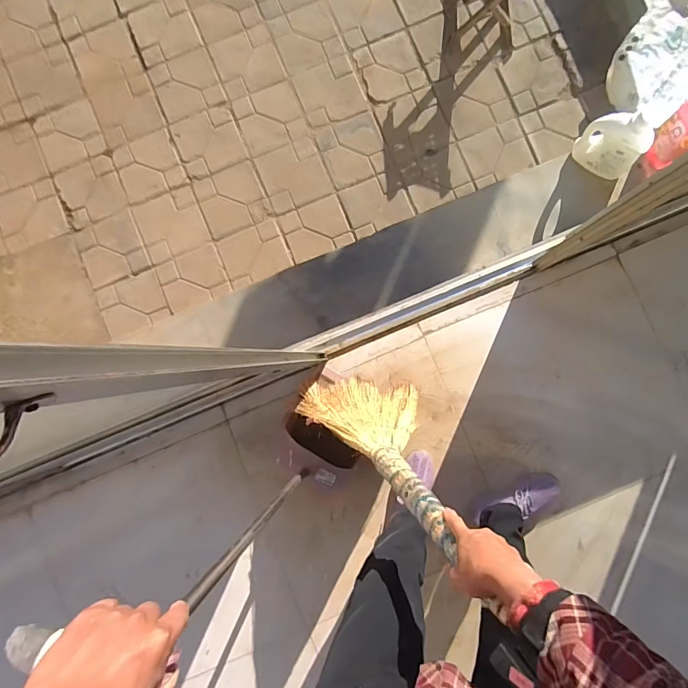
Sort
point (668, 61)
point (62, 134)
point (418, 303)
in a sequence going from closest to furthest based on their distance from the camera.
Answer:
point (418, 303) < point (668, 61) < point (62, 134)

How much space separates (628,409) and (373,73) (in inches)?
59.92

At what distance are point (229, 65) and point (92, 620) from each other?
1892 millimetres

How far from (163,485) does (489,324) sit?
1.07 m

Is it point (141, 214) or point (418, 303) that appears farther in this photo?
point (141, 214)

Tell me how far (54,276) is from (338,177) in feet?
3.84

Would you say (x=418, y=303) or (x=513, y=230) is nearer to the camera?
(x=418, y=303)

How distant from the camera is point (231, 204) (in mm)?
1610

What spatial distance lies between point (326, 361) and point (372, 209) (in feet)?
2.23

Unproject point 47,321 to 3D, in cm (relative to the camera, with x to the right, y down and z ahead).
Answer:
(-115.6, -9.4, 177.3)

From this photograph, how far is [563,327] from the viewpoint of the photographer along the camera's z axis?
42.94 inches

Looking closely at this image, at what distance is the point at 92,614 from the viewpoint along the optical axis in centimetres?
34.8

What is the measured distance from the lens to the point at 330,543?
1.17 meters

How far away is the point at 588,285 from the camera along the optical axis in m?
1.07

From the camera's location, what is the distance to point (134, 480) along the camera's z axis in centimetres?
129.8

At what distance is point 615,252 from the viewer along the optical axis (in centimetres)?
109.1

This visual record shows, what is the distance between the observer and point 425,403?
45.12 inches

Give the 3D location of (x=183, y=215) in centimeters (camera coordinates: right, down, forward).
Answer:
(-60.3, -49.8, 165.1)

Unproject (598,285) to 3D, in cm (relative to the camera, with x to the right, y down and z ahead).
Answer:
(72.1, -16.5, 106.4)

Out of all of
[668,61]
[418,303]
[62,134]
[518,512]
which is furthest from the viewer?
[62,134]

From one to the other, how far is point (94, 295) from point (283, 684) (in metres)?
1.47

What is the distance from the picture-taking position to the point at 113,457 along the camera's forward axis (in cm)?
126.7

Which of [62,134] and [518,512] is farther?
[62,134]
